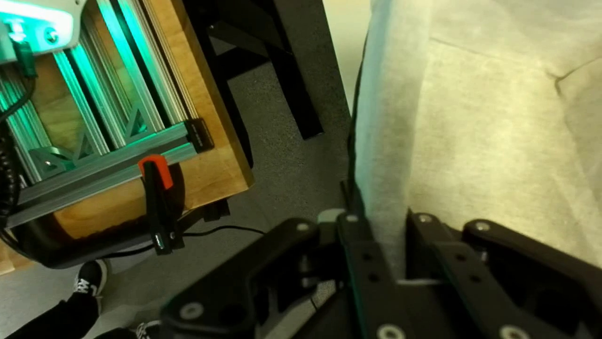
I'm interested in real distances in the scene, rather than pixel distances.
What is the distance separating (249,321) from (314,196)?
4.079 feet

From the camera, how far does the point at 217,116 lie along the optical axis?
1.301 ft

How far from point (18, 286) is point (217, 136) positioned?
6.006 ft

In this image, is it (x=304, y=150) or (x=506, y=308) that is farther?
(x=304, y=150)

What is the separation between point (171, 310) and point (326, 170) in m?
1.22

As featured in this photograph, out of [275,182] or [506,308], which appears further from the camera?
[275,182]

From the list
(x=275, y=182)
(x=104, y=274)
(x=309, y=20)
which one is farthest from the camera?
(x=104, y=274)

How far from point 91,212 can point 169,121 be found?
0.19 metres

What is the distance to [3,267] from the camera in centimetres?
49.7

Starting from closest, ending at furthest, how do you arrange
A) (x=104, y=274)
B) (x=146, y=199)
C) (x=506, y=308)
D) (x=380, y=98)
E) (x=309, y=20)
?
1. (x=506, y=308)
2. (x=380, y=98)
3. (x=146, y=199)
4. (x=309, y=20)
5. (x=104, y=274)

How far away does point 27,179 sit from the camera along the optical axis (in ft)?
1.43

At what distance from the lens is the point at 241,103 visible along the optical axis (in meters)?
1.29

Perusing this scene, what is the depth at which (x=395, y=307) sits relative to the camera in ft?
0.25

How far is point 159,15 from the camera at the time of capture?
0.38 metres

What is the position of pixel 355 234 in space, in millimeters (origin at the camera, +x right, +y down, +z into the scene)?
(18, 22, 118)

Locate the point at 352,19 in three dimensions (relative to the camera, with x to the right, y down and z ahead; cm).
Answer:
(5.0, -15.2, 34.7)

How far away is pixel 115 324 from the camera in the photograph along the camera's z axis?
1600 mm

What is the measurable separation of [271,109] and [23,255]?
923 millimetres

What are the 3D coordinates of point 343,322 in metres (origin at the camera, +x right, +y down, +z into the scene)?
(0.009, 0.036, 0.082)

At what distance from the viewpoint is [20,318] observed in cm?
166.1

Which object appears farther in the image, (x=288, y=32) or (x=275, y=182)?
(x=275, y=182)

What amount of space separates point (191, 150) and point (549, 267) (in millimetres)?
344

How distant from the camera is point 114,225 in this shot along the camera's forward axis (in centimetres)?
46.7
